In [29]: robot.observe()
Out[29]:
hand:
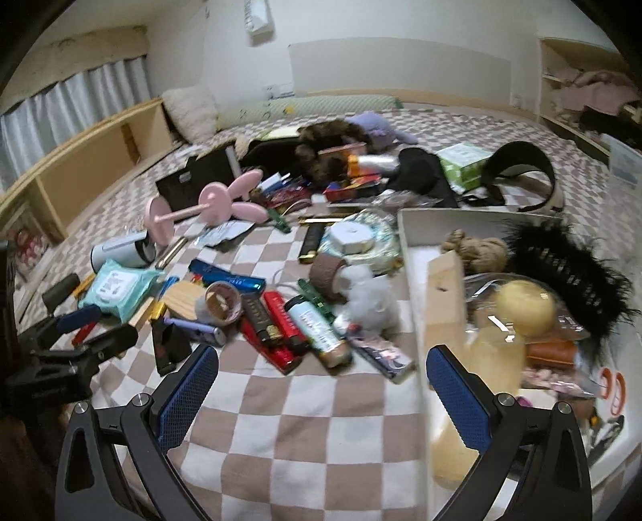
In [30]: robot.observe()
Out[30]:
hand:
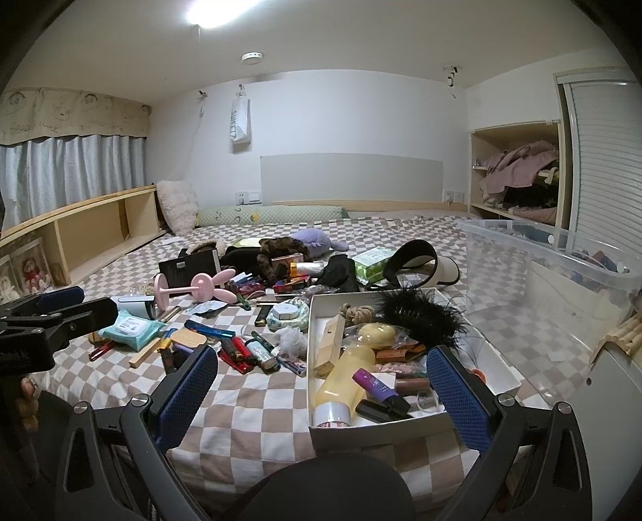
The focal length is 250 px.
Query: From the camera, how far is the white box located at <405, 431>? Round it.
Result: 22 centimetres
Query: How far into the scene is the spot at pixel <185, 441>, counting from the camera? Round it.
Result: 23 centimetres
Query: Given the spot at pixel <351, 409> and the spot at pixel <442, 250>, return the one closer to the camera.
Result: The spot at pixel <351, 409>
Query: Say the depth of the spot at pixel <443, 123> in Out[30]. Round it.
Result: 125 centimetres
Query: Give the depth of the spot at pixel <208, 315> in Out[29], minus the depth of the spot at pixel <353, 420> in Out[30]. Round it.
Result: -5 centimetres
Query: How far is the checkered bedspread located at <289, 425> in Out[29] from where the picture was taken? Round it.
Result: 16 centimetres
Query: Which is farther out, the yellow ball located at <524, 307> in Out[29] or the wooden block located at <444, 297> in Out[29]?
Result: The wooden block
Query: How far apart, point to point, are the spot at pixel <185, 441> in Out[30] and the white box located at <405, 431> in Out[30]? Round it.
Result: 27 centimetres
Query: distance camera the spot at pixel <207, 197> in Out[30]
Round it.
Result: 143 centimetres
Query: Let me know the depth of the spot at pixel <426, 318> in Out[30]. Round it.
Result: 38 centimetres
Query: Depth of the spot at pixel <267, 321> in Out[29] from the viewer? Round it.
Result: 23 centimetres
